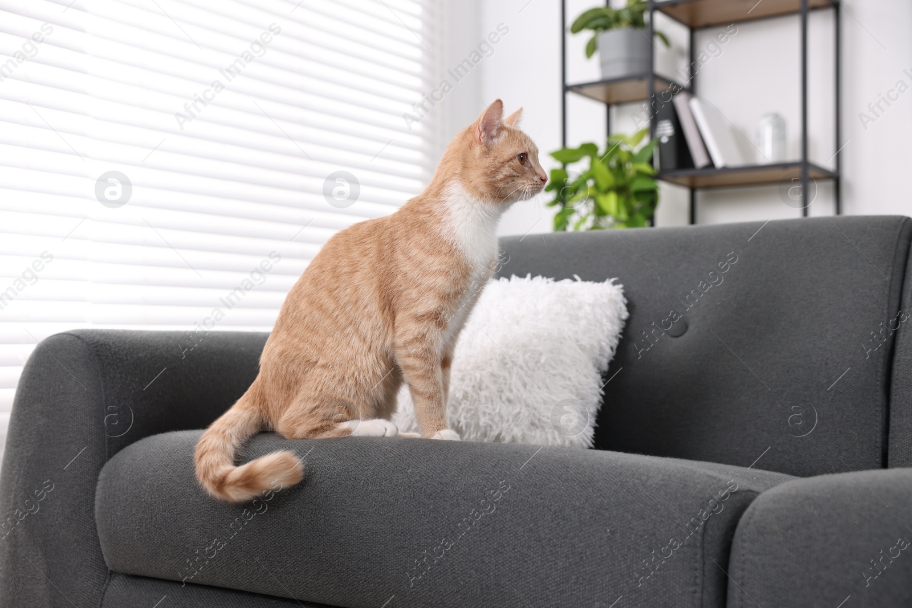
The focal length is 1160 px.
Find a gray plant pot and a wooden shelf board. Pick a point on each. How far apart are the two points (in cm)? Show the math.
Gray plant pot: pixel (624, 53), depth ≈ 432.4 cm
Wooden shelf board: pixel (742, 176), depth ≈ 418.4 cm
Difference in the image plane ≈ 62.3 cm
Depth difference = 432.4 − 418.4 = 14.0 cm
Total distance = √(difference in the image plane² + depth difference²) = √(62.3² + 14.0²) = 63.9 cm
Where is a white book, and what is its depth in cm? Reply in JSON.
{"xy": [691, 130], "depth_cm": 421.3}
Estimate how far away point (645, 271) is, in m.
3.025
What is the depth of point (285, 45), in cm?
409.8
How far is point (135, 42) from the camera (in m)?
3.578
